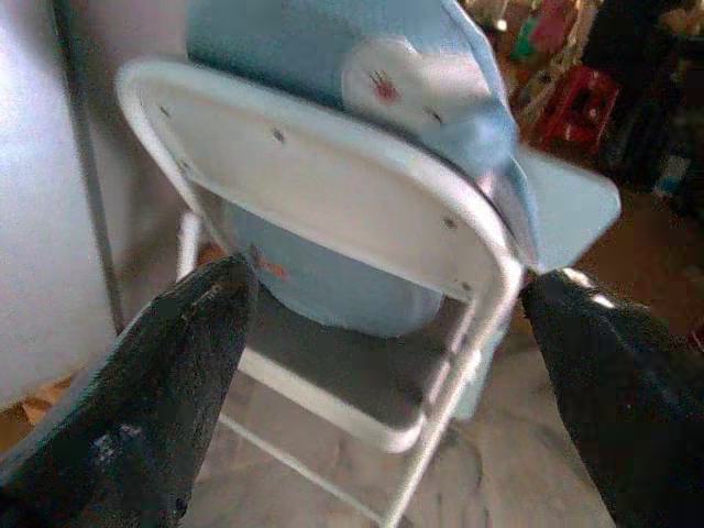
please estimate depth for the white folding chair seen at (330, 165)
32.0 cm
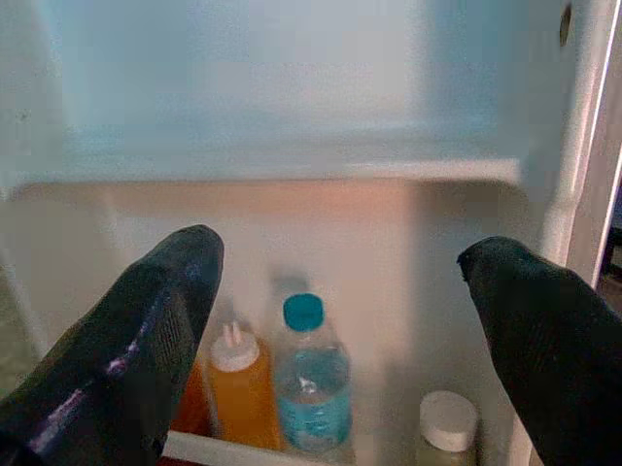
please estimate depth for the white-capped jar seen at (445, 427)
24.7 cm
